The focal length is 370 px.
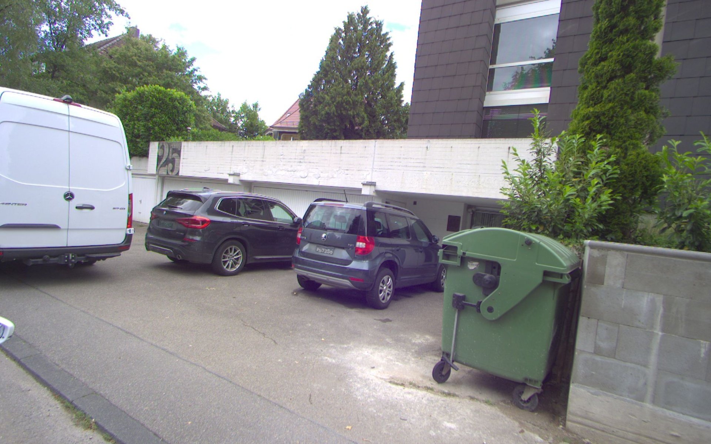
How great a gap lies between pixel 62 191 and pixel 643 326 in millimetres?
6872

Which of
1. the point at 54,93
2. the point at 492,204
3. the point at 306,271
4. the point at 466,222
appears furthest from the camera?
the point at 54,93

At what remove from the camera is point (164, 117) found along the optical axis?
1547 centimetres

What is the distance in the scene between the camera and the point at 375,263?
5.61 meters

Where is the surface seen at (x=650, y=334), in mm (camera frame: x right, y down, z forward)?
(2057, 692, 2562)

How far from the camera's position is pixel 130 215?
6.16 m

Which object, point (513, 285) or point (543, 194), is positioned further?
point (543, 194)

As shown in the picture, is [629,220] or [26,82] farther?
[26,82]

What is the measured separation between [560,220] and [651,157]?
1.18m

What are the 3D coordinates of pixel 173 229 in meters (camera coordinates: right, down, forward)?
(-3.41, -0.04, 6.78)

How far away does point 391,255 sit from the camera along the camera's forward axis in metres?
5.96

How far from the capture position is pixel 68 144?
528cm

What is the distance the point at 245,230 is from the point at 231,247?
1.47 ft

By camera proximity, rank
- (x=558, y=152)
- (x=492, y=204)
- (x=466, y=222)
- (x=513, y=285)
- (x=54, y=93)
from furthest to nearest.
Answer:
(x=54, y=93) > (x=466, y=222) > (x=492, y=204) > (x=558, y=152) > (x=513, y=285)

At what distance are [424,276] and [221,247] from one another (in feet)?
14.5

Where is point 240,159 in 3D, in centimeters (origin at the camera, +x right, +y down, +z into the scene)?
(-404, -241, 1263)

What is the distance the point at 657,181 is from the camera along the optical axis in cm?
406

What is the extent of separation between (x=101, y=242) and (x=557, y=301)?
6308 millimetres

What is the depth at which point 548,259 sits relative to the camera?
2.81 metres

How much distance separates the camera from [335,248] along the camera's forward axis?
19.1 ft

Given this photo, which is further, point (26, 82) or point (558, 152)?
point (26, 82)

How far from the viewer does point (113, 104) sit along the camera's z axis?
16971mm

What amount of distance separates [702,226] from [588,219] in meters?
0.95
